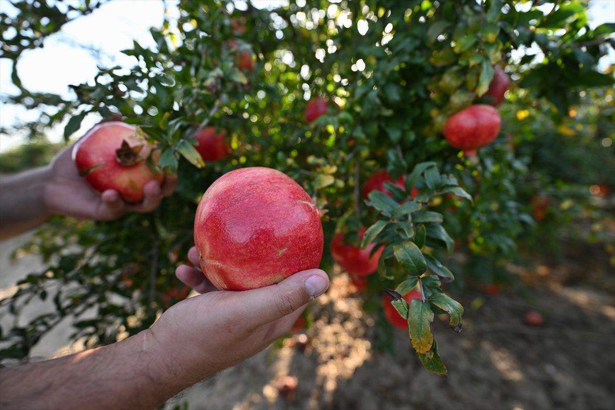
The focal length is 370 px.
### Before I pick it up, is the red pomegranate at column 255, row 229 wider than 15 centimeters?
No.

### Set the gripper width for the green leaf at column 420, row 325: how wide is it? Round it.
2 centimeters.

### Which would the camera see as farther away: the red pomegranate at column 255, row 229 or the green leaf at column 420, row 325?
The red pomegranate.

